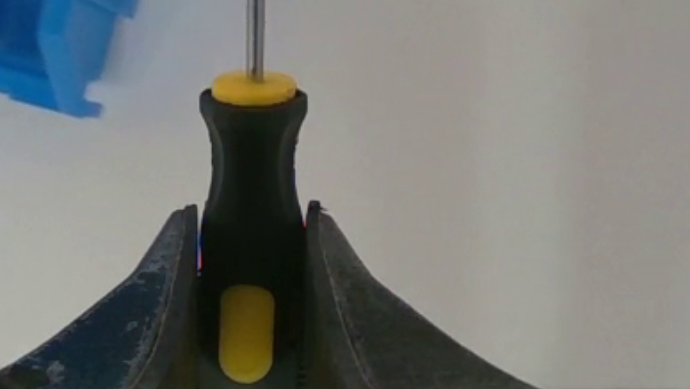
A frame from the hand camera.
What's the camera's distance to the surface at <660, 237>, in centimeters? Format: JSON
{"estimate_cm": 44.4}
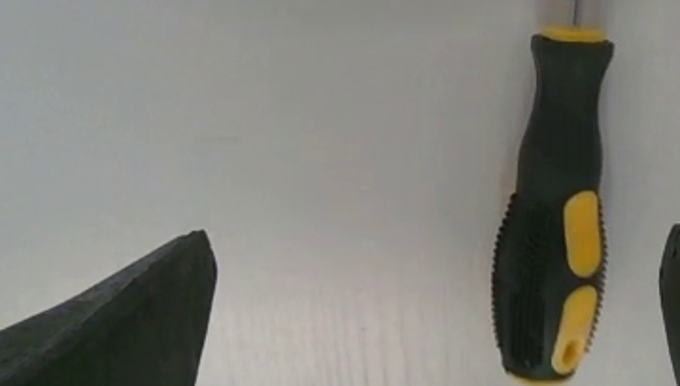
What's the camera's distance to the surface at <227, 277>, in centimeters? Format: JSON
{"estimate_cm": 21.6}
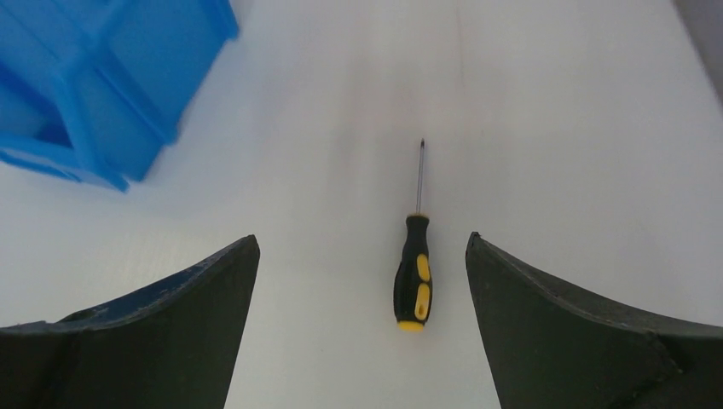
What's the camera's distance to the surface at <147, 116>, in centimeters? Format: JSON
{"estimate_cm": 29.2}
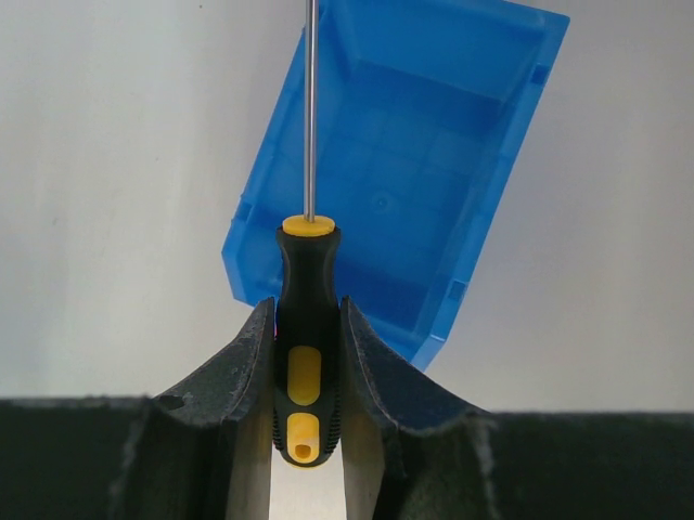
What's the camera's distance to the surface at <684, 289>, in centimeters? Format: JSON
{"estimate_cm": 36.9}
